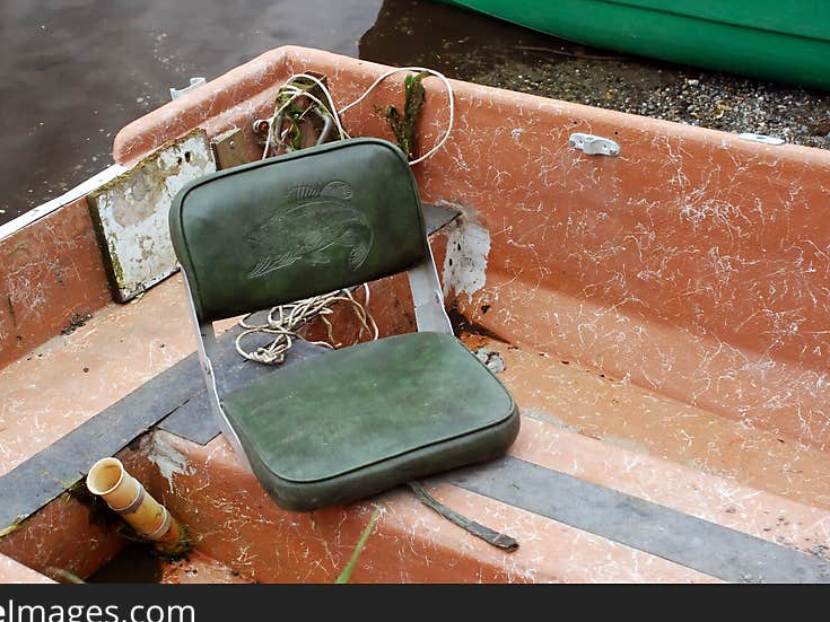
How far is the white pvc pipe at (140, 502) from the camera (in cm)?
210.5
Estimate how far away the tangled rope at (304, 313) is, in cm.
263.9
